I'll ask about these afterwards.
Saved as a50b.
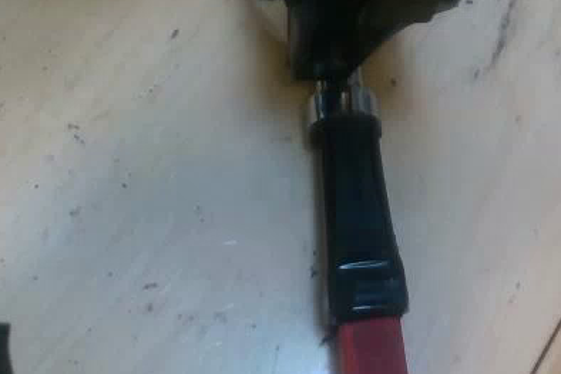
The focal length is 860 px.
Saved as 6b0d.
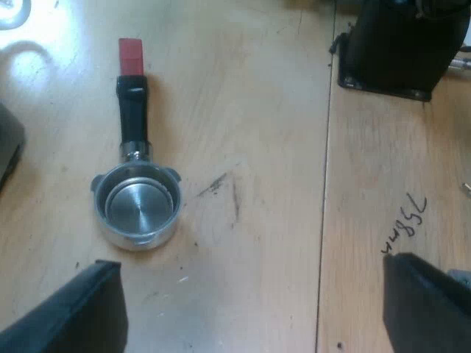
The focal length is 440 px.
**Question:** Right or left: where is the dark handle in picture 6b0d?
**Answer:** Left

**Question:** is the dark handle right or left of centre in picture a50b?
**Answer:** Right

